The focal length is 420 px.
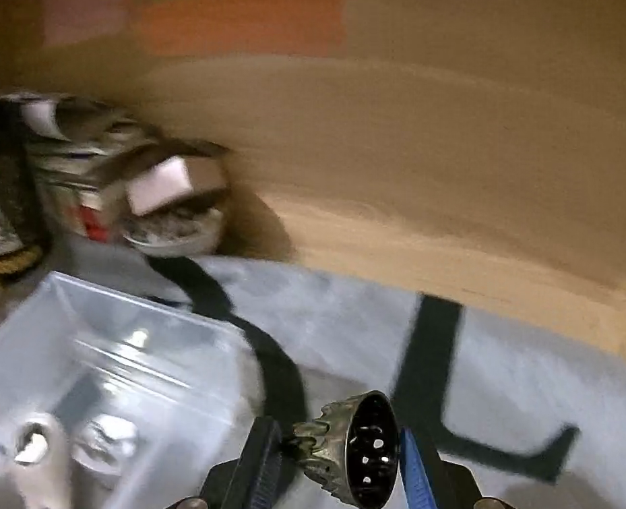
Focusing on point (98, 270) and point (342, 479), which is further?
point (98, 270)

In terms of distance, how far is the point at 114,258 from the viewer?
1.233 ft

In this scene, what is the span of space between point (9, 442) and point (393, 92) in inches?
16.37

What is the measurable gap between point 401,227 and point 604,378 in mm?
232

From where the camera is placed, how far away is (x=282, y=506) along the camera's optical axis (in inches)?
8.20

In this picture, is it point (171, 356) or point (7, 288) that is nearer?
point (171, 356)

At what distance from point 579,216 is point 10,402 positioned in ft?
1.606

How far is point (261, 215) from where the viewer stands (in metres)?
0.446

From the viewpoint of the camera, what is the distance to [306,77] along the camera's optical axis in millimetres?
357

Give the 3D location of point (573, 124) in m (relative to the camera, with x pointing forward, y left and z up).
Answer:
(0.288, -0.212, 0.119)

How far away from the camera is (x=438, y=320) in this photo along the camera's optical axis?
337 millimetres

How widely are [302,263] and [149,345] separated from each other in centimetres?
21.9

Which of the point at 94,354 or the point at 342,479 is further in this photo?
the point at 94,354

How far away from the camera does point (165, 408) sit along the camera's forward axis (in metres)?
0.263

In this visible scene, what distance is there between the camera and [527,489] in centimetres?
21.0

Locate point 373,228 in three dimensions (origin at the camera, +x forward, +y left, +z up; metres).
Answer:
(0.411, -0.060, 0.026)

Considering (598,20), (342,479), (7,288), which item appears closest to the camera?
(342,479)

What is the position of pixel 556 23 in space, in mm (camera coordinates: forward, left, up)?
(253, -185, 195)

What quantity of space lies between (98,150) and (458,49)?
326 millimetres

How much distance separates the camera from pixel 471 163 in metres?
0.343

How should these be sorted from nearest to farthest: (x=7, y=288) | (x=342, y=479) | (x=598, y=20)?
1. (x=342, y=479)
2. (x=598, y=20)
3. (x=7, y=288)

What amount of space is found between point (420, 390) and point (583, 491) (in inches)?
5.64

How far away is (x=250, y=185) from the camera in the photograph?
17.08 inches
